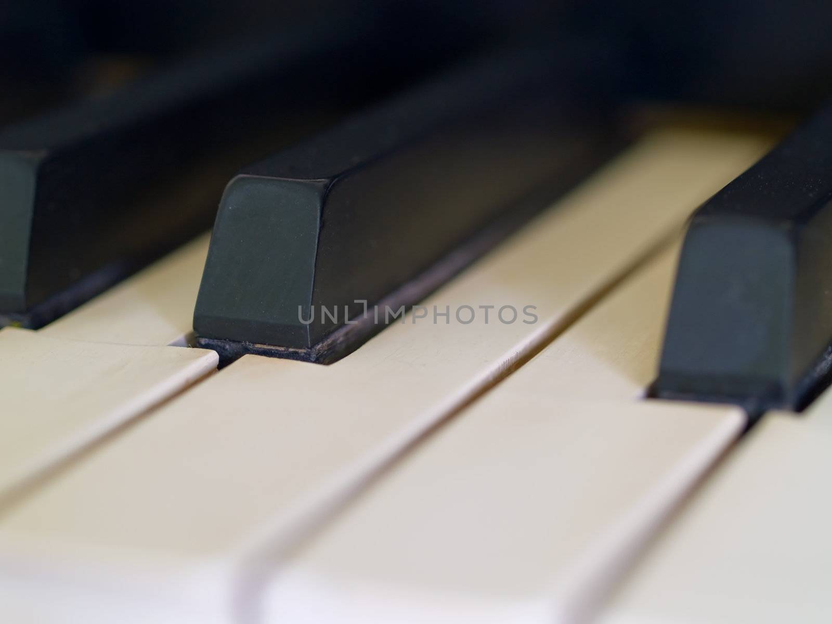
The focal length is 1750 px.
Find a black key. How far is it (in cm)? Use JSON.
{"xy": [393, 204], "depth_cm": 17.5}
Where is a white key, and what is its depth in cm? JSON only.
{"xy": [607, 341], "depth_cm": 15.9}
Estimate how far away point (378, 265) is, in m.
0.17
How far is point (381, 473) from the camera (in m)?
0.14
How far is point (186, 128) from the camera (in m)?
0.19
